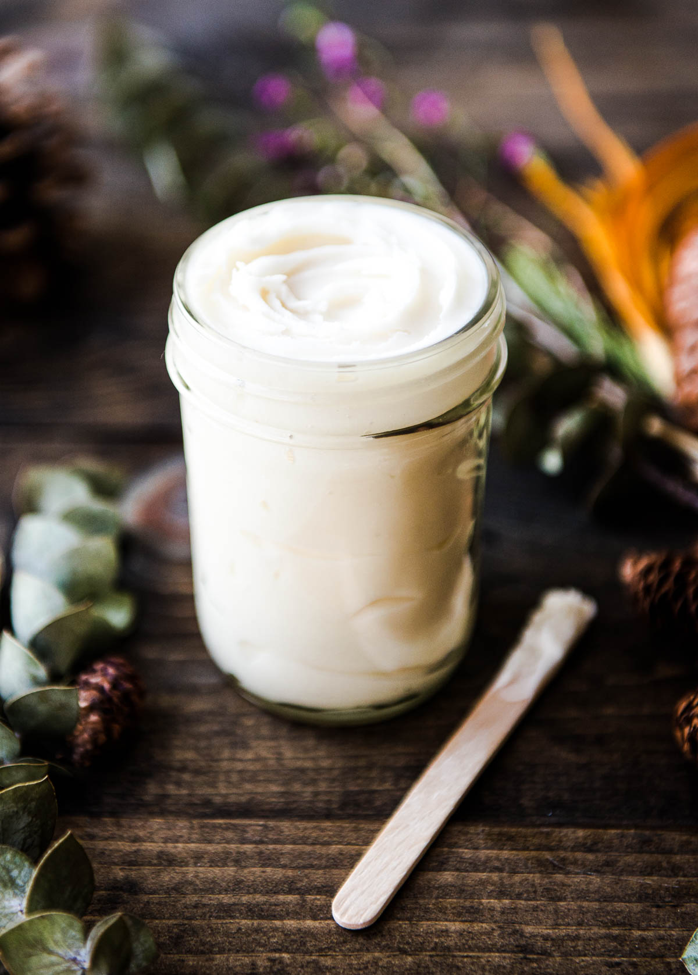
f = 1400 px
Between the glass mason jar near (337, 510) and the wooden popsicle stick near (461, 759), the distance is 2.7 inches.
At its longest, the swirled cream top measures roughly 2.5 inches.
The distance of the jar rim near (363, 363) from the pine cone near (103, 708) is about 4.0 inches.
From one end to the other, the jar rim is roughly 2.6 inches.
